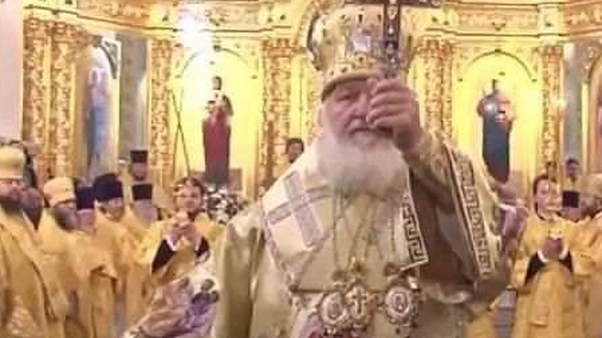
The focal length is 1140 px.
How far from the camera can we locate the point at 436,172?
9.65ft

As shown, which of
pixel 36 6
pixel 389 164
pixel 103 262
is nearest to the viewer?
pixel 389 164

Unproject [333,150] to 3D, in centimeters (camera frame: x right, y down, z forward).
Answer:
(9, -5, 308)

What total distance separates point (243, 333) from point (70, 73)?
39.3 feet

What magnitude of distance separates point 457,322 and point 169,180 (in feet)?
42.6

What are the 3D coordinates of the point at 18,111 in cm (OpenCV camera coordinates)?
(-314, -64, 1308)

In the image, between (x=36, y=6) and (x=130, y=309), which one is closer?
(x=130, y=309)

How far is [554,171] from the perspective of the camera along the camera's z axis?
51.3ft

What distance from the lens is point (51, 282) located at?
7721mm

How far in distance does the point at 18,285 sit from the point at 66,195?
95.9 inches

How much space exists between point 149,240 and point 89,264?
1.73ft

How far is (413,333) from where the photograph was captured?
9.87 feet

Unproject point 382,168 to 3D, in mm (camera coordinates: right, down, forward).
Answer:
(217, -2, 3003)

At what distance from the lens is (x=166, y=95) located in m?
16.2

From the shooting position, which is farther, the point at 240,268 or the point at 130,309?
the point at 130,309

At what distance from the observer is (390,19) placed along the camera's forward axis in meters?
2.89

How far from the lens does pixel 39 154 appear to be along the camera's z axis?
45.9ft

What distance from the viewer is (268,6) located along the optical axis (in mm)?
16286

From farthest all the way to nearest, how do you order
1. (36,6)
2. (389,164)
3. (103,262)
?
(36,6) → (103,262) → (389,164)

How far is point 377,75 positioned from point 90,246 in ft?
23.3

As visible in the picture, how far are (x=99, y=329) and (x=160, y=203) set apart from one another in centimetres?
539

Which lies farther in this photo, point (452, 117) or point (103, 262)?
point (452, 117)

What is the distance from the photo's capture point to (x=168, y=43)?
53.2ft
